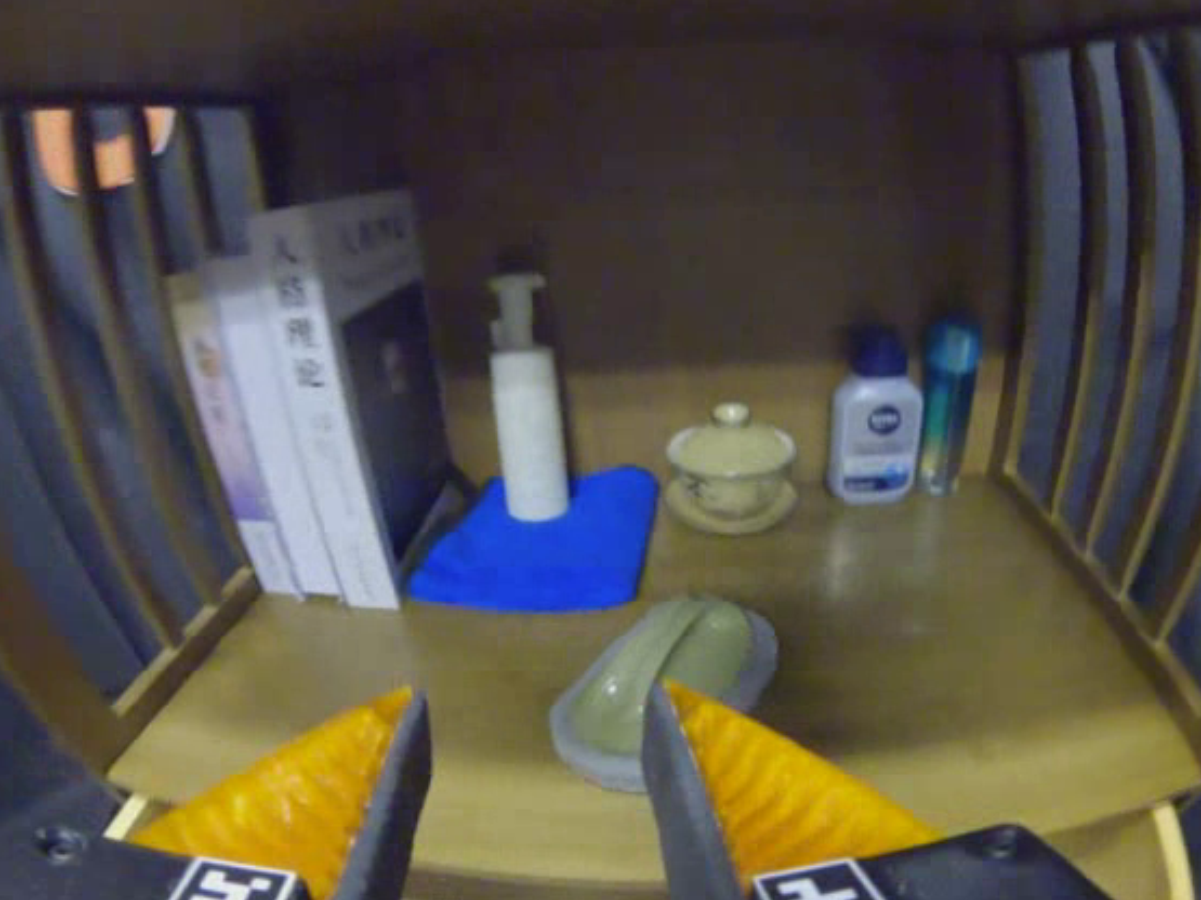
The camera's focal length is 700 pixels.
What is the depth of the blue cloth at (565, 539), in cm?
43.1
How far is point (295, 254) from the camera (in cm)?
31.7
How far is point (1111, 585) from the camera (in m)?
0.281
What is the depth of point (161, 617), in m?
0.338
